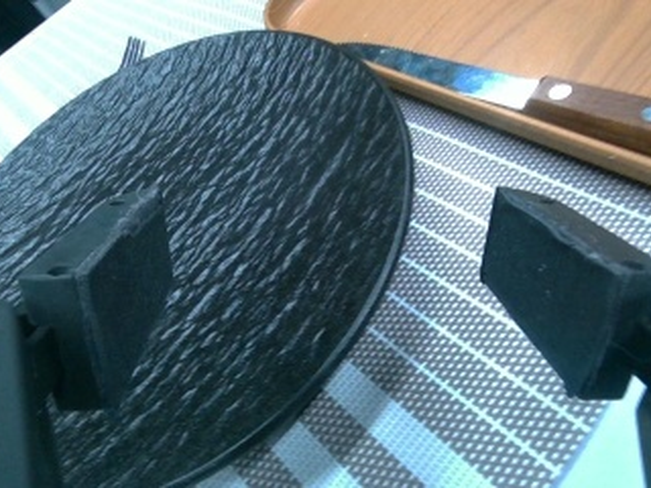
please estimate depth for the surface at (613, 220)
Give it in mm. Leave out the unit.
136
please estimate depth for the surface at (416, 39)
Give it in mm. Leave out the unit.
197
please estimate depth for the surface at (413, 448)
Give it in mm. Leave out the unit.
117
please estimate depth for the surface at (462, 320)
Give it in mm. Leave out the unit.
132
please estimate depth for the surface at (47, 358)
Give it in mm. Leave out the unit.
68
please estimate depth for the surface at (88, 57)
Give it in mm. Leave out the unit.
290
